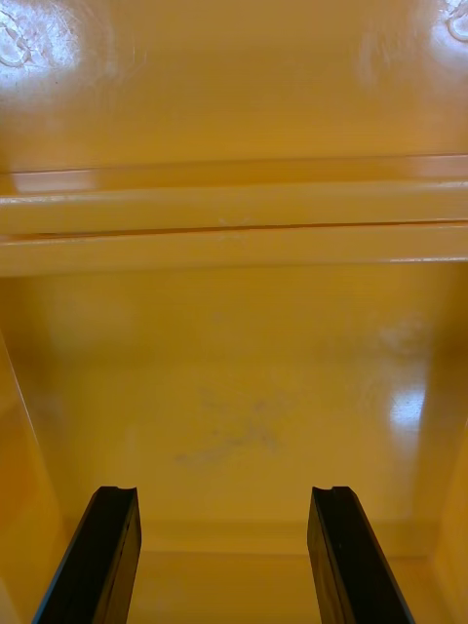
The camera sees the point at (232, 69) at a depth of 17.8 cm.
From the lens, the point at (449, 67) is about 17.4 cm away.
The distance from the camera to the point at (319, 382) comes out to 24.8 cm.
In camera coordinates, the point at (144, 68) has a depth of 18.0 cm.
The range from the camera to the point at (185, 395) is 25.6 cm.
The distance from the camera to the point at (357, 21) comes out to 16.9 cm.
The point at (102, 480) sits 29.2 cm from the camera.
